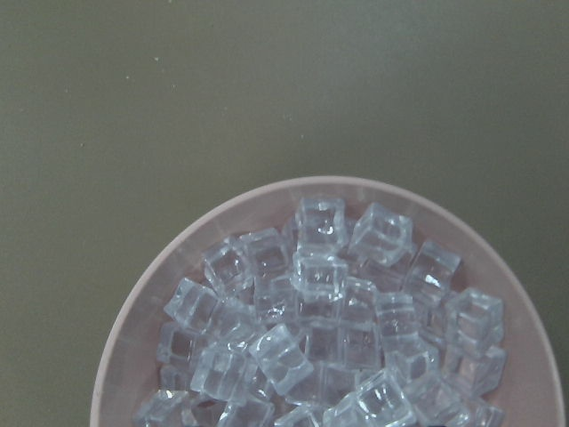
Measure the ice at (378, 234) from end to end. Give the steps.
True size ≈ 2.9 cm
Endpoints: (357, 224), (408, 249)
Apparent size = sqrt((408 - 357)^2 + (249 - 224)^2) = 57 px
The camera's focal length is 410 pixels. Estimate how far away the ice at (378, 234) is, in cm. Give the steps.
Distance from the camera = focal length * true size / apparent size = 410 * 2.9 / 57 = 20.9 cm
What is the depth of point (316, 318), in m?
0.215
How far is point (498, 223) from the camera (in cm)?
29.5
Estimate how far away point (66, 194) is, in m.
0.276
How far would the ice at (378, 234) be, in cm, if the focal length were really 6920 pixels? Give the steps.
Distance from the camera = focal length * true size / apparent size = 6920 * 2.9 / 57 = 352.1 cm
